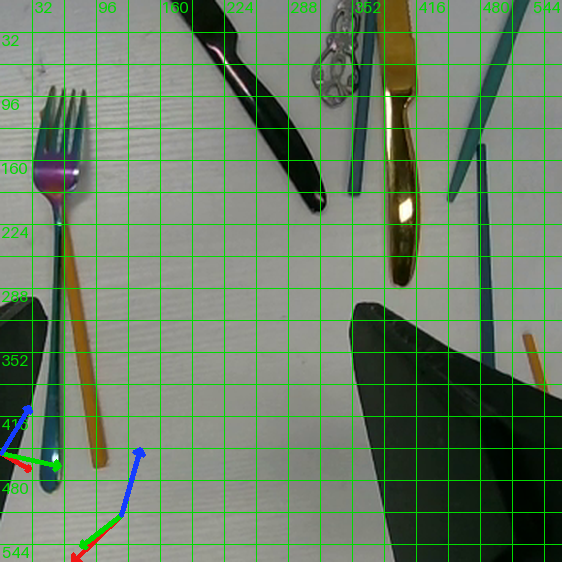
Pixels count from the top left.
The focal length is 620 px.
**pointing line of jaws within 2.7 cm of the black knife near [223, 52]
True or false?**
False.

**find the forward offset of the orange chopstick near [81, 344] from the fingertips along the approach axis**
About 8.0 cm, forward only.

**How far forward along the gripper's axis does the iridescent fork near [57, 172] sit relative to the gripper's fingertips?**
14.2 cm from the fingertips.

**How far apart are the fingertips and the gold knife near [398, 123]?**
It's 21.9 cm.

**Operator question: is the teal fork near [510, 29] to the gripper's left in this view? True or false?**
False.

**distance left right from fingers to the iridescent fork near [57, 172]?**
Should be 7.7 cm left.

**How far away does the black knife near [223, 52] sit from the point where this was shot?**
Around 32.3 cm.

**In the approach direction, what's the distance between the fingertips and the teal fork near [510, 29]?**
Something like 21.7 cm.

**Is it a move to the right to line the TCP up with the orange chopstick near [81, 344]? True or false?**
False.

